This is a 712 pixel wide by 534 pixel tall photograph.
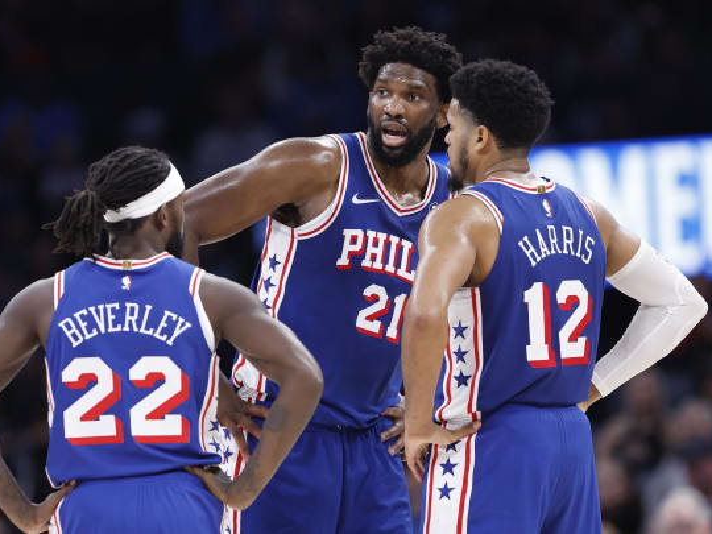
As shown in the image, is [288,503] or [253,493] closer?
[253,493]

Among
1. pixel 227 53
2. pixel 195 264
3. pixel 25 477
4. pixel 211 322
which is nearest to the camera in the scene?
pixel 211 322

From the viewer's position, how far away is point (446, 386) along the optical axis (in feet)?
30.5

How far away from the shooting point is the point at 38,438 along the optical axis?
1972 centimetres

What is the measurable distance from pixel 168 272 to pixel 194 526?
2.59 ft

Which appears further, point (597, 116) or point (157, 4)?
point (157, 4)

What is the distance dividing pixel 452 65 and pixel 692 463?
6.52m

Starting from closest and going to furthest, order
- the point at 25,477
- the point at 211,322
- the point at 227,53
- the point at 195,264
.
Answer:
1. the point at 211,322
2. the point at 195,264
3. the point at 25,477
4. the point at 227,53

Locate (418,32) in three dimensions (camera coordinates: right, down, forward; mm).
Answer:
(248, -931, 10805)

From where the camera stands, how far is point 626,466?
1731cm

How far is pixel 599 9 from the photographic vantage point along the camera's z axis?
2277 centimetres

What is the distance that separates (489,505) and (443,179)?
8.38 feet

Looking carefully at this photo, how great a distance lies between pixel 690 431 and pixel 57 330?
29.9 feet

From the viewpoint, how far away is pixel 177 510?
8203 millimetres

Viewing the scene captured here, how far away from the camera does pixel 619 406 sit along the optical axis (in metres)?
19.3

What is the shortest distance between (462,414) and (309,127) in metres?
12.9

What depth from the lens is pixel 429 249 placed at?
8719 mm

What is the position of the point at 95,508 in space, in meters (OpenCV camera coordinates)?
(-0.78, 0.72, 8.18)

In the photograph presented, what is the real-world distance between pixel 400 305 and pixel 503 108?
4.96 feet

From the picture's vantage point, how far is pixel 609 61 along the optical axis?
859 inches

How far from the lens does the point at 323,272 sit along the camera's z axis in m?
10.5

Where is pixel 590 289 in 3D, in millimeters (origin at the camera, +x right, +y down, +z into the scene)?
(801, 77, 9328)

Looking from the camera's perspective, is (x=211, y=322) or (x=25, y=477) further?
(x=25, y=477)
